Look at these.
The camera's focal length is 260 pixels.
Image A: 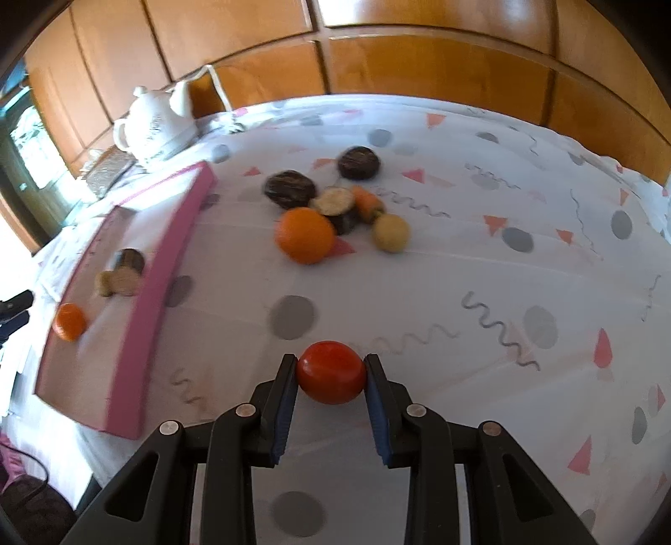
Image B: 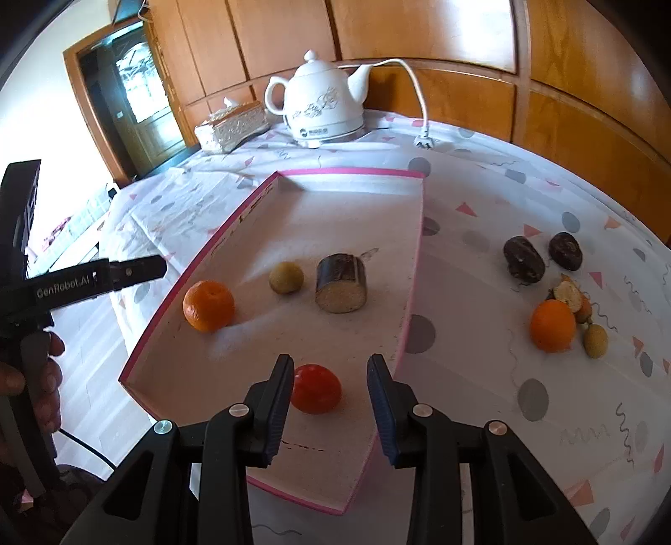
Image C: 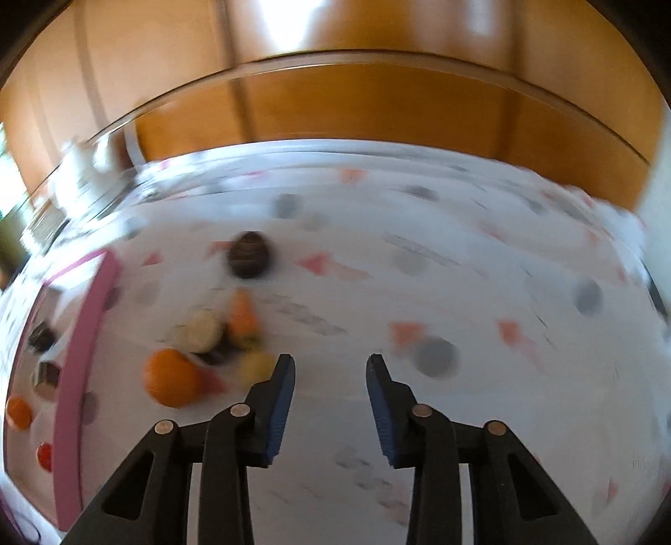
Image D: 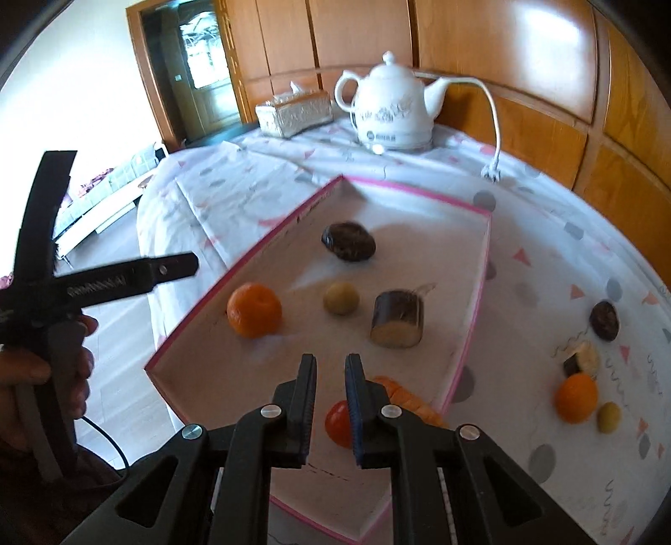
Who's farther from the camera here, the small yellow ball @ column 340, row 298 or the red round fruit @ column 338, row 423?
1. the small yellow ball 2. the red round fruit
1.
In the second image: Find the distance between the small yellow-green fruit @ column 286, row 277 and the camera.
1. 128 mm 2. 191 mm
2.
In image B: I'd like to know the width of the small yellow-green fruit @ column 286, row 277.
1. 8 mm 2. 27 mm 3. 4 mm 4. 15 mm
2.
